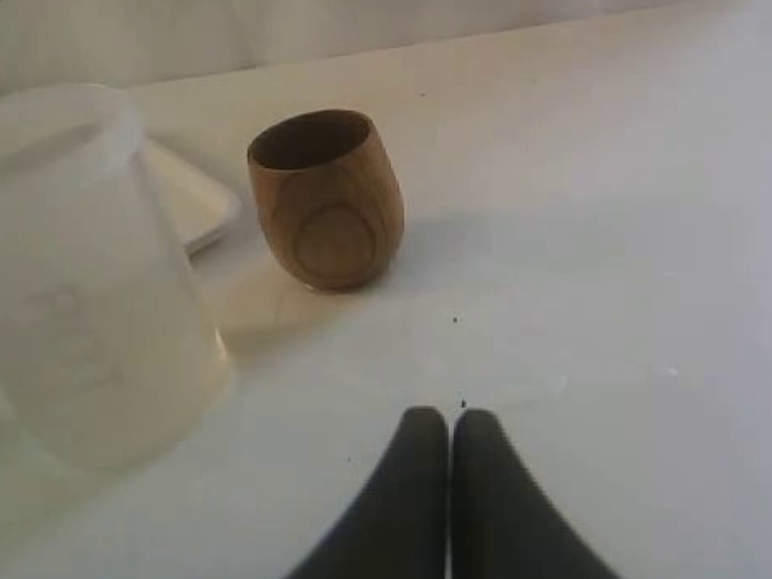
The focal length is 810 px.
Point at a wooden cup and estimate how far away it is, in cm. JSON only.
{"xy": [320, 170], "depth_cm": 41.4}
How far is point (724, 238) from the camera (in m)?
0.443
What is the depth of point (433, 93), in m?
0.691
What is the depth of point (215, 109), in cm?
75.4
